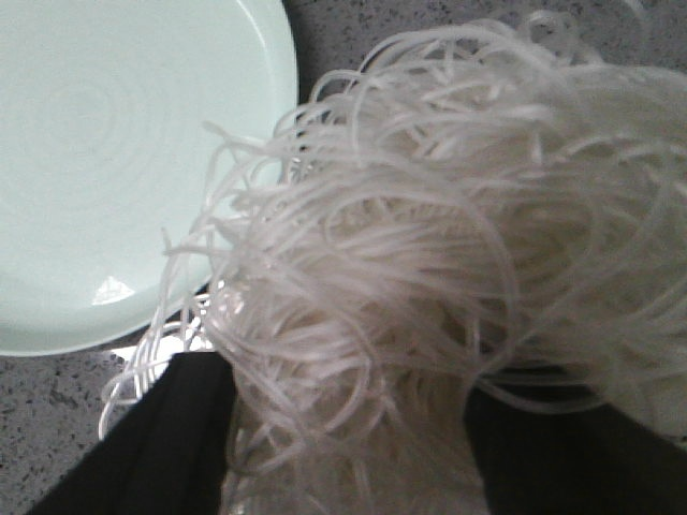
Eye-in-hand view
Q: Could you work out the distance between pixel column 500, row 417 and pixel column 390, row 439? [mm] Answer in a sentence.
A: Pixel column 390, row 439 lies at a distance from pixel column 500, row 417 of about 22 millimeters.
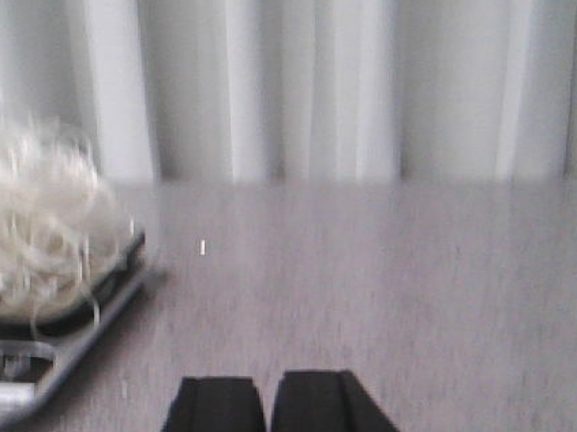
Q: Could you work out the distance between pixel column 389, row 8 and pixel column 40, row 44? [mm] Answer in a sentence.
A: Pixel column 40, row 44 lies at a distance from pixel column 389, row 8 of about 384 millimeters.
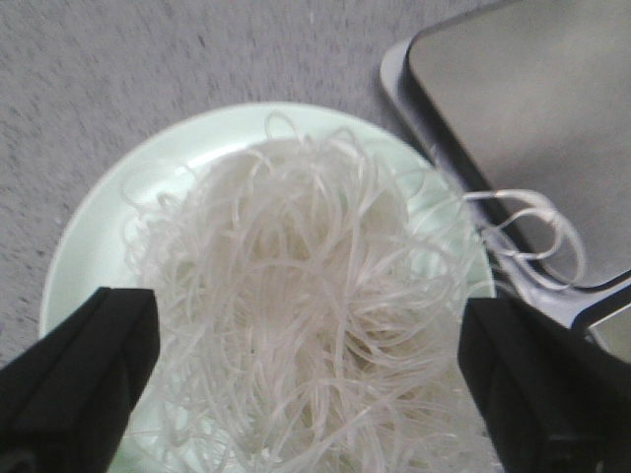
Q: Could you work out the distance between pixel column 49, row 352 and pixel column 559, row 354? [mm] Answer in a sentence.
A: Pixel column 559, row 354 lies at a distance from pixel column 49, row 352 of about 86 millimeters.
